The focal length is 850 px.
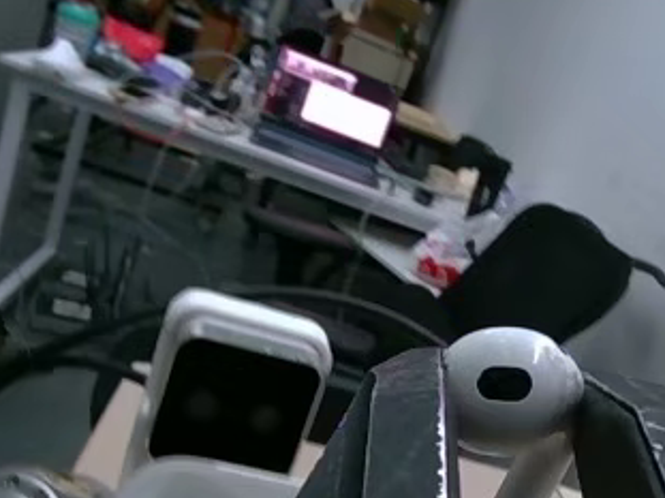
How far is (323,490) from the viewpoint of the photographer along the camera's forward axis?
7.0cm

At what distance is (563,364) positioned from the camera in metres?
0.096

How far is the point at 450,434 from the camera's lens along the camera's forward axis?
2.94 inches

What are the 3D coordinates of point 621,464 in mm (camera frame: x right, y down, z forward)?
(27, 20, 74)

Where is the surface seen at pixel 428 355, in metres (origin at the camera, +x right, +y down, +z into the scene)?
(0.011, 0.012, 0.093)

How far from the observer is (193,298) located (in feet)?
0.743

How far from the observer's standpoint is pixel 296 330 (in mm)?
229

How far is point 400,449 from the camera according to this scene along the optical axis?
0.071 m

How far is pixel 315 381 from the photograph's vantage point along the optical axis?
0.228 meters

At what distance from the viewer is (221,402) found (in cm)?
22.4

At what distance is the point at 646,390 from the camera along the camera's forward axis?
3.22 inches

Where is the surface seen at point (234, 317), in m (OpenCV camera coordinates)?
(-0.025, 0.018, 0.224)
